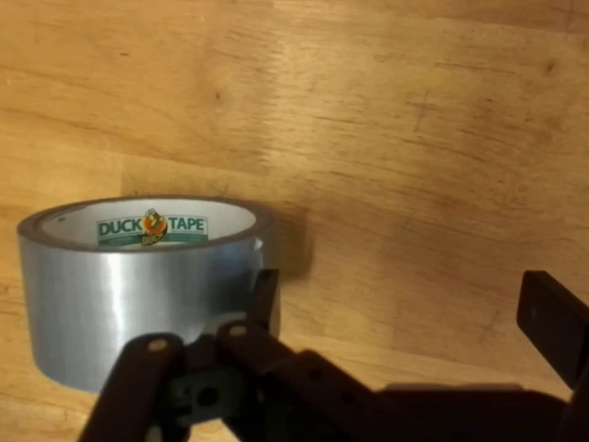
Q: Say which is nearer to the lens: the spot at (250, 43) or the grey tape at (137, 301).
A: the grey tape at (137, 301)
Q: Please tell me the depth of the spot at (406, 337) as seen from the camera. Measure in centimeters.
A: 22.0cm
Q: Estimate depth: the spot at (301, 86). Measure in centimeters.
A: 20.0cm
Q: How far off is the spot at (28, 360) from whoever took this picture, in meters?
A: 0.267m
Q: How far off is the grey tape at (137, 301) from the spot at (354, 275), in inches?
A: 4.3in
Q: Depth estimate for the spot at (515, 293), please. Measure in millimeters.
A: 204mm
